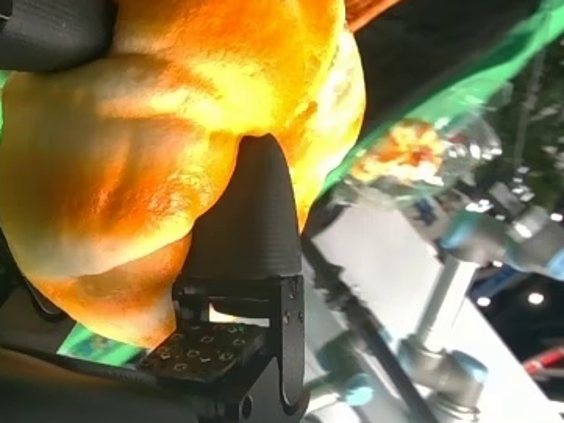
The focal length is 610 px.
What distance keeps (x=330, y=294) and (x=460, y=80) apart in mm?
379

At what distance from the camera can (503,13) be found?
3.174 feet

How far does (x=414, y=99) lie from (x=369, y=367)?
724 millimetres

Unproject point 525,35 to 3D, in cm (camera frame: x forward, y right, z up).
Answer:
(100.2, 37.4, 27.3)

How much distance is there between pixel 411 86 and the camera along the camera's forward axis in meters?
0.939

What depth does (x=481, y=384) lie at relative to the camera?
1.627 meters

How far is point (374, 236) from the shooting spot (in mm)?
1843

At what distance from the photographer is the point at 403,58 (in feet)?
3.107

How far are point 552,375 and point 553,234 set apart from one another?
445.2cm

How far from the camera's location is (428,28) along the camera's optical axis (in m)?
0.958

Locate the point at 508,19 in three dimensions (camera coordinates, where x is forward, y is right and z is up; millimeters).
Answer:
(968, 336, 288)

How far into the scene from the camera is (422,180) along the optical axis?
981mm

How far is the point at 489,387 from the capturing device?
1.831 metres

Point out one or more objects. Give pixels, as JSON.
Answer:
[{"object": "bread", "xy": [171, 105]}]
